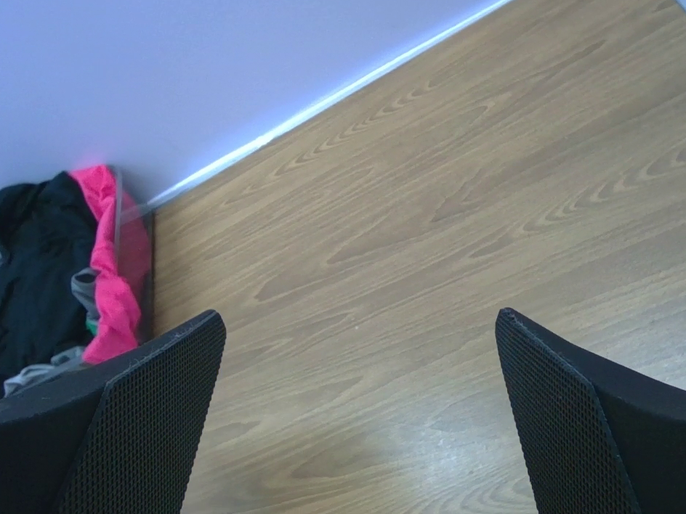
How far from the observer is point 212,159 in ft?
2.492

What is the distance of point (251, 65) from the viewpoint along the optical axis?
0.628 meters

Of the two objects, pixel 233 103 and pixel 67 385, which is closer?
pixel 67 385

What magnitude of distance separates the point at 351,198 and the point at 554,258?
0.826ft

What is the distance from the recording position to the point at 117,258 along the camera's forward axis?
2.071 ft

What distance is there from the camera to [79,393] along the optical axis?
0.287 ft

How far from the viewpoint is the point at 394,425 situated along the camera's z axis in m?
0.446

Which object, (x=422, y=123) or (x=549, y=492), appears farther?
(x=422, y=123)

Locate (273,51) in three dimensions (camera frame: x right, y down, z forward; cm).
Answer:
(-8.8, -26.3, 61.2)

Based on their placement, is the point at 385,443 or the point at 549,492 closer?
the point at 549,492

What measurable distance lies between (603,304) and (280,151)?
471 mm

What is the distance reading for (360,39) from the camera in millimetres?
610

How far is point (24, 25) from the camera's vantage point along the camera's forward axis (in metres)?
0.554

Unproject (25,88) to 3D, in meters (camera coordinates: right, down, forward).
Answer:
(-0.400, -0.214, 0.622)

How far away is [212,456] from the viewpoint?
0.543 m

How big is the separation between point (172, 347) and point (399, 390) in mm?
368

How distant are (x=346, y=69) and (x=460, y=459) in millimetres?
505
